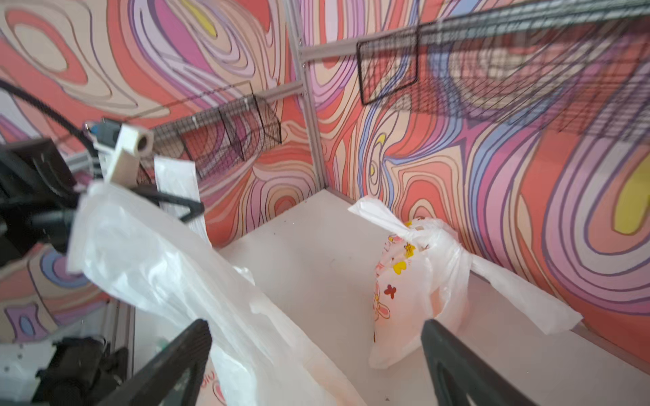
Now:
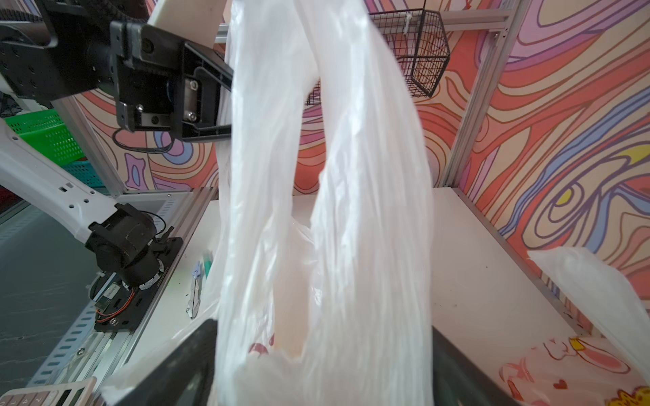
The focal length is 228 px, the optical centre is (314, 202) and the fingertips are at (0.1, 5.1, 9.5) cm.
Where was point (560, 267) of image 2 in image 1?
[360, 209]
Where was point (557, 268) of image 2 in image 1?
[359, 210]
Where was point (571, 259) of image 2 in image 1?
[362, 203]
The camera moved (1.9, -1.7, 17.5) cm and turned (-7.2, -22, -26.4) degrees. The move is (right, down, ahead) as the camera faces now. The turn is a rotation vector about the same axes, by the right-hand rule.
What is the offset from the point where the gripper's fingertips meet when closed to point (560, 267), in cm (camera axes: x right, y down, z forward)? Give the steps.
In image 1: (360, 209)
Lens distortion: small
With the camera's turn undone = (360, 209) rotated by (7.2, 22, 26.4) degrees = (458, 225)
Disparity in x = 458 - 560 = -102 px
Pixels from centre = 458 - 314 = 144 px
Depth = (focal length * move right - pixels from centre * move ahead) / disparity = (228 * 1.9 - 144 * 17.5) / (-102) = (433.2 - 2520) / (-102) = -2086.8 / (-102) = 20.5 cm
Right of the camera: about 22.3 cm
Down from the camera: about 5.5 cm
Offset = (right, down, depth) - fingertips = (22.3, 5.5, 20.5) - (0.1, 5.1, 9.5) = (22.2, 0.4, 11.0) cm
Would closing now pinch that exact spot? no
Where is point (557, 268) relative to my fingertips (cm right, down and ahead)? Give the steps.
In image 1: (359, 210)
Lens distortion: small
With the camera's turn undone = (359, 210) rotated by (7.2, 22, 26.4) degrees = (456, 226)
Disparity in x = 456 - 557 = -101 px
Pixels from centre = 456 - 314 = 142 px
Depth = (focal length * move right - pixels from centre * move ahead) / disparity = (228 * 1.9 - 142 * 17.5) / (-101) = (433.2 - 2485) / (-101) = -2051.8 / (-101) = 20.3 cm
Right of the camera: about 21.8 cm
Down from the camera: about 5.5 cm
Offset = (right, down, depth) - fingertips = (21.8, 5.5, 20.3) - (0.1, 5.1, 9.5) = (21.7, 0.4, 10.8) cm
Would closing now pinch that exact spot? no
